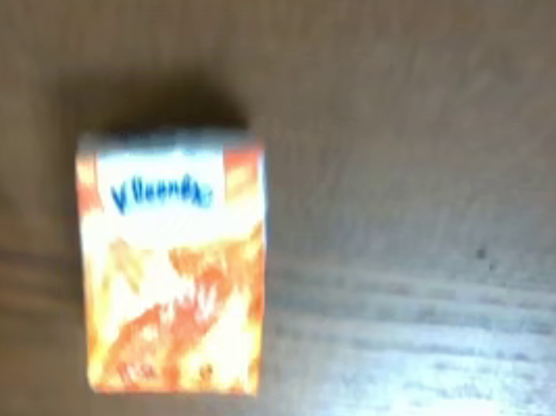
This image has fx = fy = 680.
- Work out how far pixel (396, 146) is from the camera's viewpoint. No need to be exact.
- About 22 cm
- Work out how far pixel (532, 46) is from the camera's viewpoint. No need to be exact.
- About 22 cm
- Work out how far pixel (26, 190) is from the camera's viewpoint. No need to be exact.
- About 21 cm
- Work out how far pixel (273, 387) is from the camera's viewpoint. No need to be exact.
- About 24 cm
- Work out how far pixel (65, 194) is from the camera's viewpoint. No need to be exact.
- About 21 cm
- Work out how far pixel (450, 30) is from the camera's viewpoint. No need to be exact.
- About 21 cm
